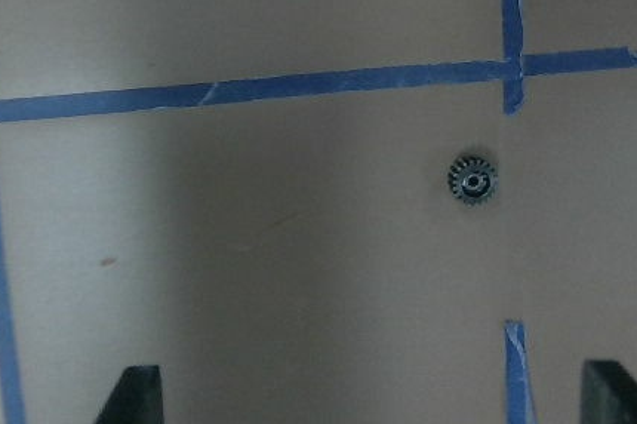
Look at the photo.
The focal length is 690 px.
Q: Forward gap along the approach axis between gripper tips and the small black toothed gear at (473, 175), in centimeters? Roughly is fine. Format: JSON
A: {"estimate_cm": 16}
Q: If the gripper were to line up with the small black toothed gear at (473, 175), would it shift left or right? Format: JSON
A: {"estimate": "right"}
